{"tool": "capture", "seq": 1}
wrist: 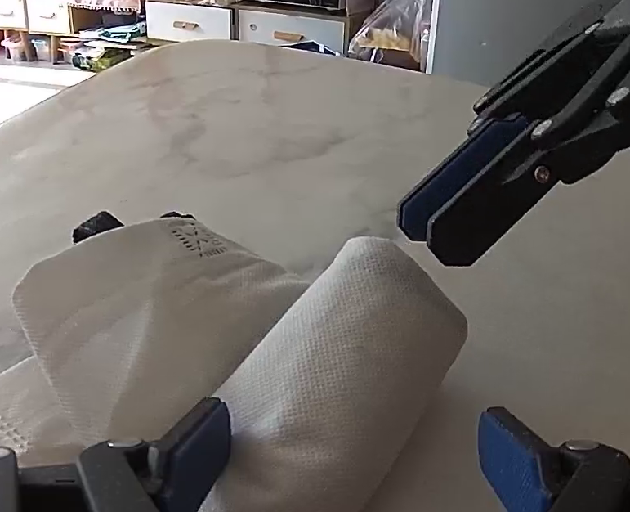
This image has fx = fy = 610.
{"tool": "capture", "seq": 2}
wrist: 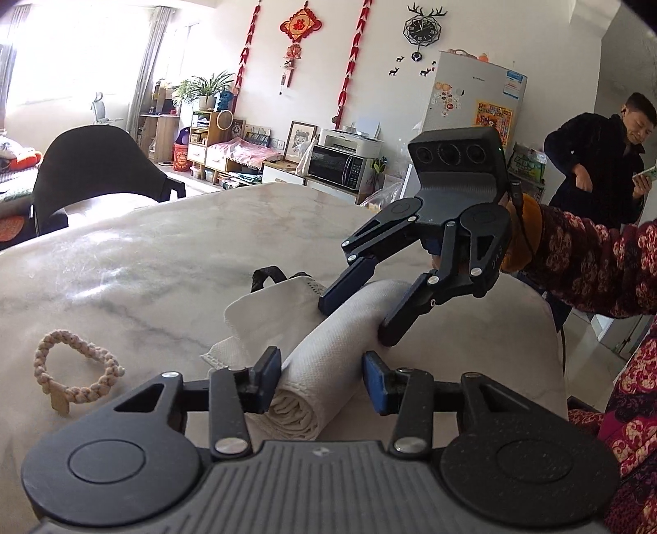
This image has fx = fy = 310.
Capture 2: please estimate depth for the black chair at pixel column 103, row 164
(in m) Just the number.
0.762
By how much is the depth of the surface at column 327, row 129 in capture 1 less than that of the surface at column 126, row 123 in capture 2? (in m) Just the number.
3.210
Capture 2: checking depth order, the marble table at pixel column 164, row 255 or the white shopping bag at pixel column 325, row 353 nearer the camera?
white shopping bag
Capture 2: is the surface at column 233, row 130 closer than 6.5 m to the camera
Yes.
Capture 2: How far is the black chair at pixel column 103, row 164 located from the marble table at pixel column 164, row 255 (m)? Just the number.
0.828
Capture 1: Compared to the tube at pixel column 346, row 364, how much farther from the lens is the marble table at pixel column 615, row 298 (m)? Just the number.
0.107
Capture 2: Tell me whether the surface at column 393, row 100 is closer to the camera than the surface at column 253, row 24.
Yes.
